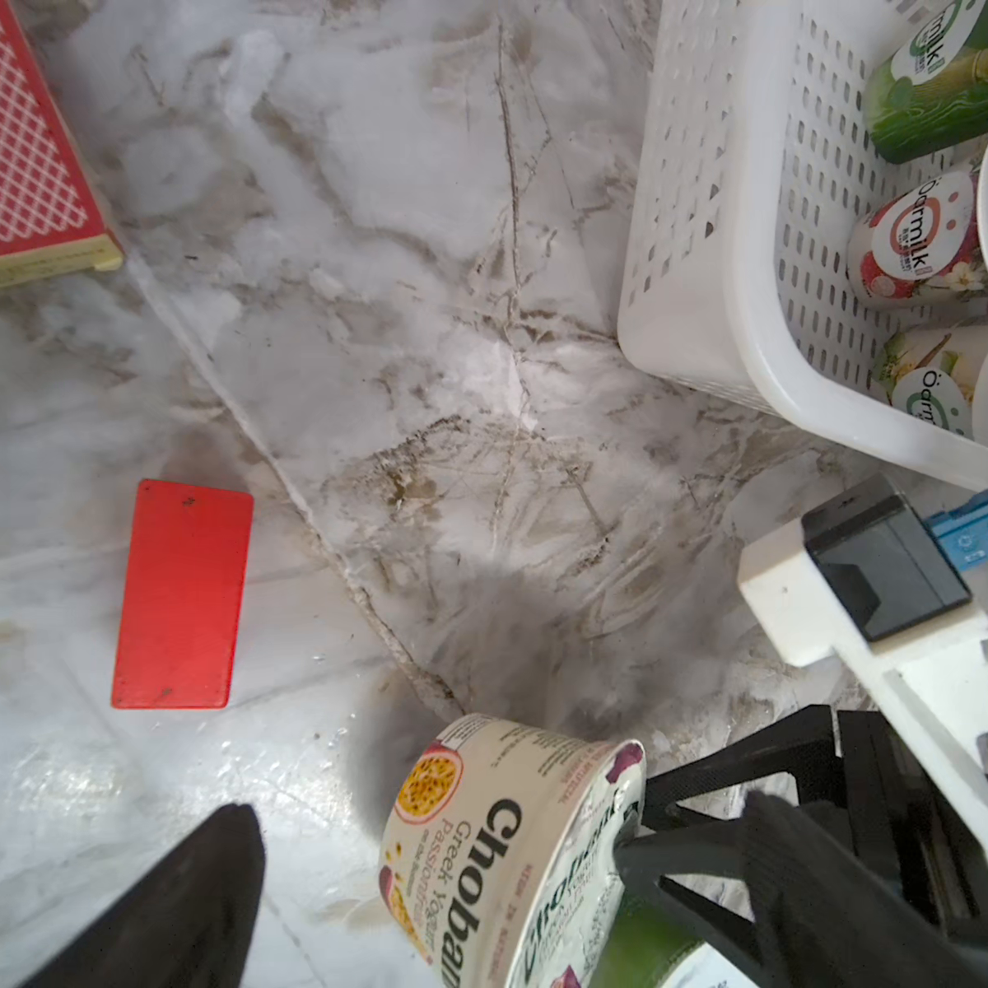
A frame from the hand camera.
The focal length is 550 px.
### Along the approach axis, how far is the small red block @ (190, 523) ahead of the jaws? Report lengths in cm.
approximately 6.8cm

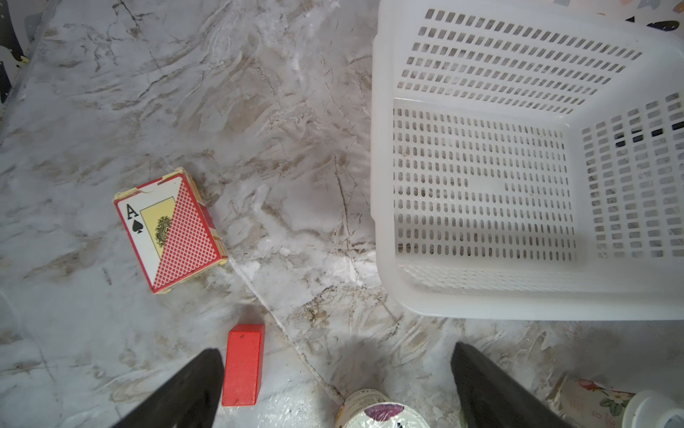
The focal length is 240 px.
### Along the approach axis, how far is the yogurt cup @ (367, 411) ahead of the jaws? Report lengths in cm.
approximately 4.4cm

